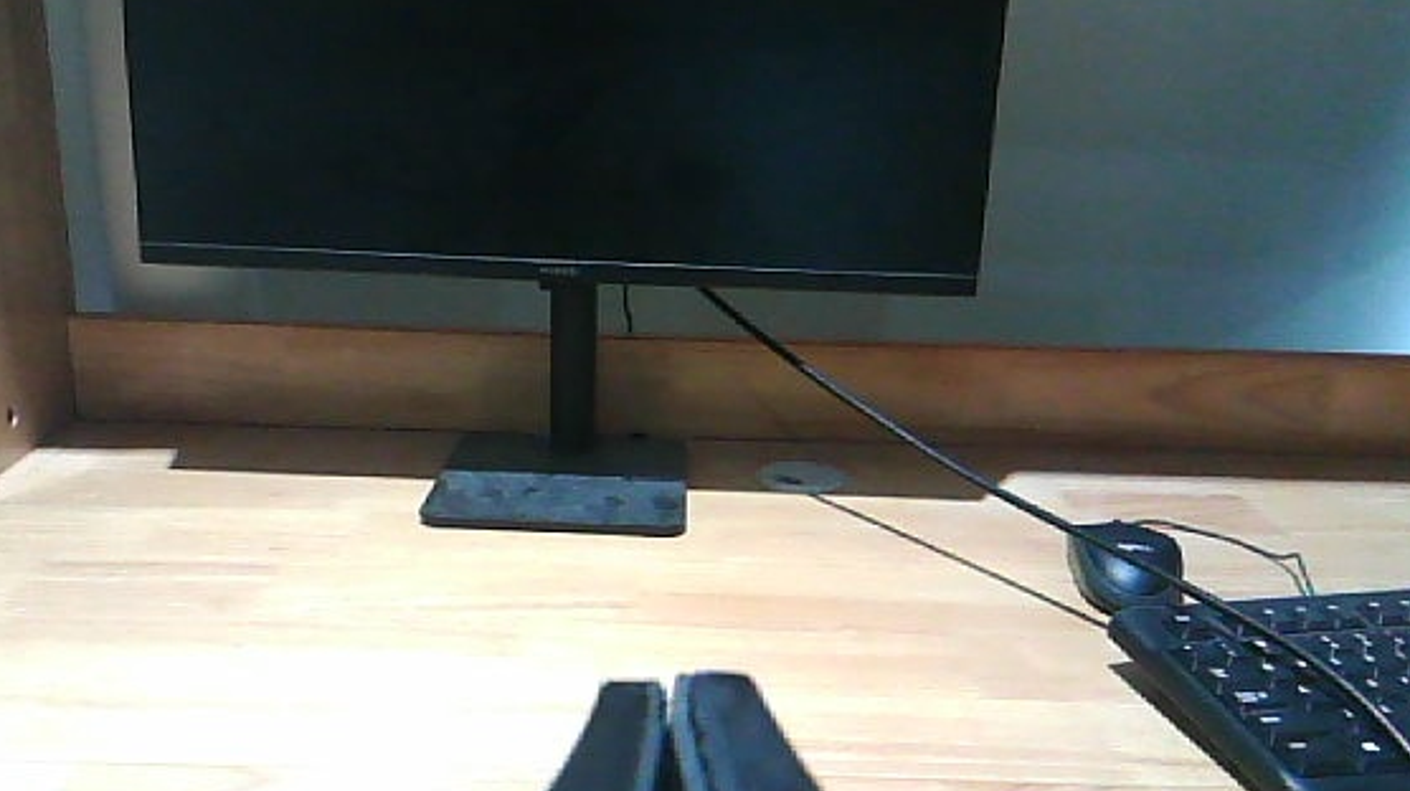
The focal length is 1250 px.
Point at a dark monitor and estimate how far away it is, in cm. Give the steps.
Position in the image: (561, 77)
Edges: (138, 209), (985, 209)
Size in pixels = 985 - 138 = 847 px
Real size ≈ 55.0 cm
Depth = focal length * real size / size in pixels = 1250 * 55.0 / 847 = 81.2 cm
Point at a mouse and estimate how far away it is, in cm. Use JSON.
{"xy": [1122, 571], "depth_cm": 75.5}
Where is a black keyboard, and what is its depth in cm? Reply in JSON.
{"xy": [1335, 698], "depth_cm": 60.0}
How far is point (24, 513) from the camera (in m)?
0.801
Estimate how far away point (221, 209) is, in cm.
81.0
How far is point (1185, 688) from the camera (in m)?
0.622
